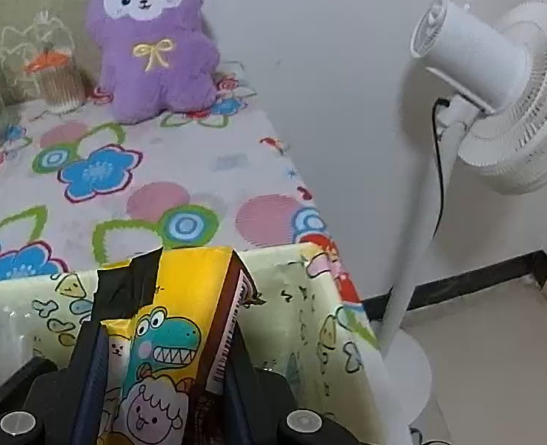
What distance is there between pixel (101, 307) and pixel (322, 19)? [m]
0.601
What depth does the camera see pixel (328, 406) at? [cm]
15.1
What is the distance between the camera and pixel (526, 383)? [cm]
99.6
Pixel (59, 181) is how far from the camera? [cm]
39.9
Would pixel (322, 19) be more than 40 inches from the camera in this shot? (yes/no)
no
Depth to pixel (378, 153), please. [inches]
31.1
